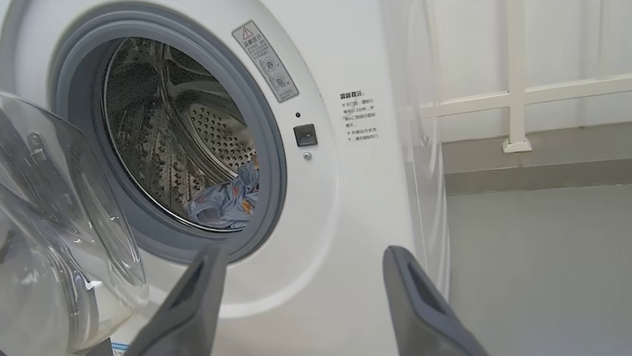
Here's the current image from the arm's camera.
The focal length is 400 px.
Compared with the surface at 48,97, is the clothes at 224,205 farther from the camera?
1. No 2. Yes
2. Yes
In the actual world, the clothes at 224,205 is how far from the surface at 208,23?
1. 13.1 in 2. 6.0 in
1. 13.1 in
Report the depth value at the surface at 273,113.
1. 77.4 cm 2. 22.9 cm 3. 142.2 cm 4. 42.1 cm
4. 42.1 cm
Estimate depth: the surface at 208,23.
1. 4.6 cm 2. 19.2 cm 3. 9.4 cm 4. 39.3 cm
4. 39.3 cm
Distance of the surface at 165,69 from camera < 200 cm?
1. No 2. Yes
2. Yes
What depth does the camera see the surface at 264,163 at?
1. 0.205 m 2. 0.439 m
2. 0.439 m
